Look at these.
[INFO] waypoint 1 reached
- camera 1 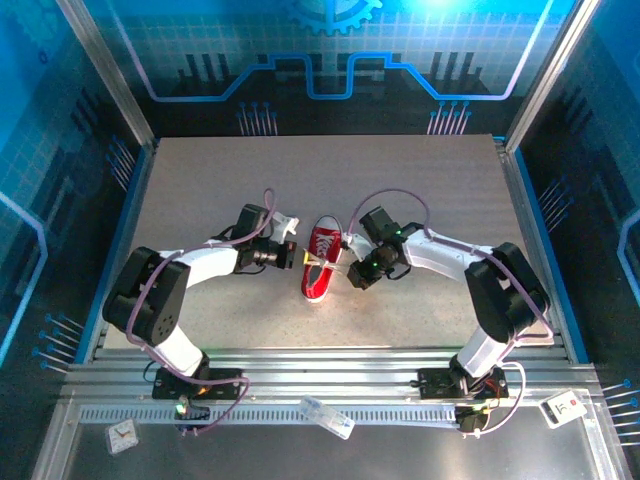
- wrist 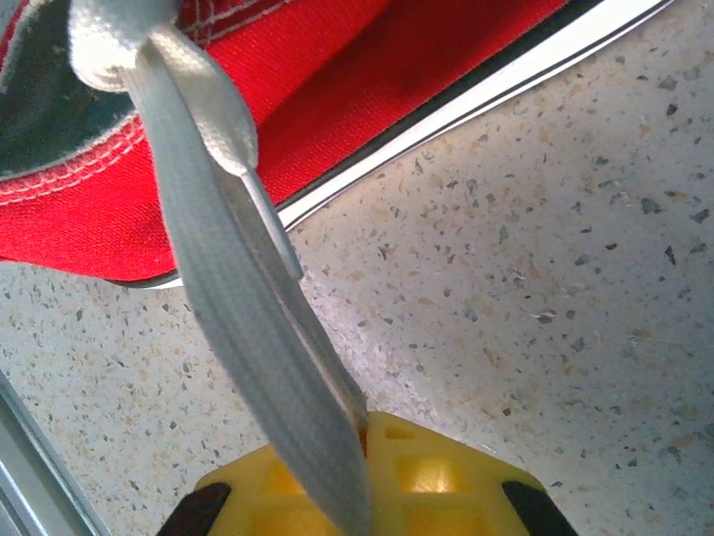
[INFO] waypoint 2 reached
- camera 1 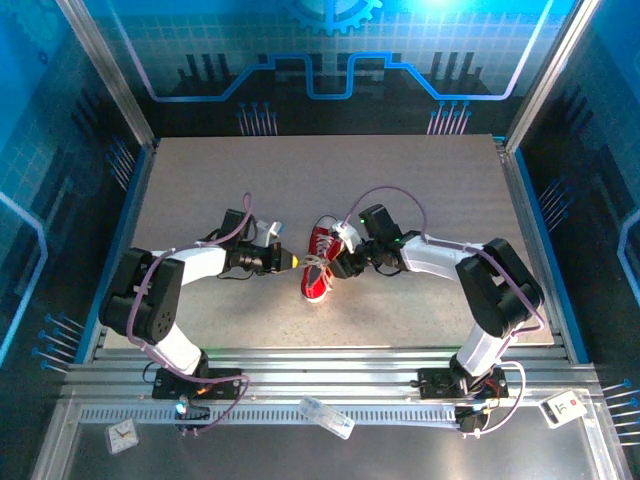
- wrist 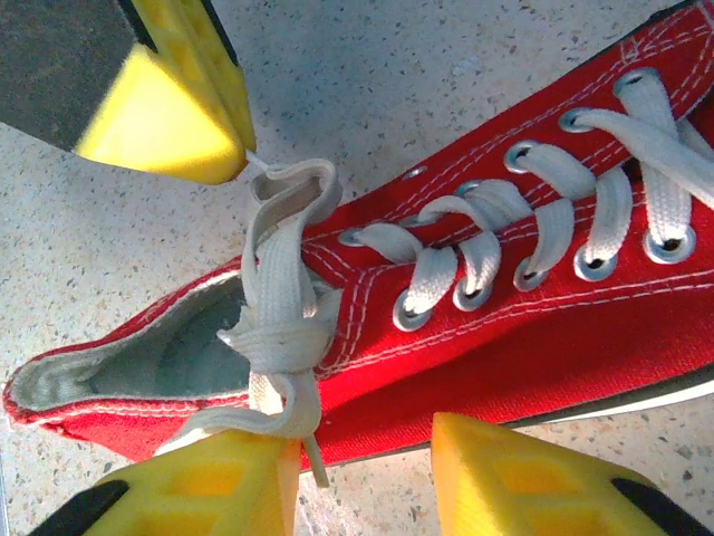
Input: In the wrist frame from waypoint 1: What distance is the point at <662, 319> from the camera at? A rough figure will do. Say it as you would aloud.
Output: Ten centimetres
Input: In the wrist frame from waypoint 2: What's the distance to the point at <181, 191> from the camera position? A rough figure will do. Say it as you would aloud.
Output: Twenty-two centimetres
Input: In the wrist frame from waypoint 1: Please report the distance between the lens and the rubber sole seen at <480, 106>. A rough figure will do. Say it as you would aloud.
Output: Ten centimetres
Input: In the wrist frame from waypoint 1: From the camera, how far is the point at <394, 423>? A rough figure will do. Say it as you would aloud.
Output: Eight centimetres
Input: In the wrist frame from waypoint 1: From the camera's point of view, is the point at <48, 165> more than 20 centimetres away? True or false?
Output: False
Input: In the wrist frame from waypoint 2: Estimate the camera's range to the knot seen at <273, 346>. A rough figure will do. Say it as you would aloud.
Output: Eight centimetres
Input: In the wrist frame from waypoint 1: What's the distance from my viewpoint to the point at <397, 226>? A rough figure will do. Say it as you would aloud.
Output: Twelve centimetres
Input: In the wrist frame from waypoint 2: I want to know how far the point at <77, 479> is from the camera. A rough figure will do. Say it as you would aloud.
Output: Nineteen centimetres
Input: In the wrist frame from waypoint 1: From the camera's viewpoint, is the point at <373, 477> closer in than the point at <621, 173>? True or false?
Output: True
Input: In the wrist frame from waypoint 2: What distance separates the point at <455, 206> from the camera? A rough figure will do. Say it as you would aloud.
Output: Ten centimetres
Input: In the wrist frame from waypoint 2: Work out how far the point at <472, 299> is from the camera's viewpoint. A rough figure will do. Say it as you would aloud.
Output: Ten centimetres
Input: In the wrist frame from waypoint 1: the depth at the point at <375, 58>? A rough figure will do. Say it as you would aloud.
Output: Eight centimetres
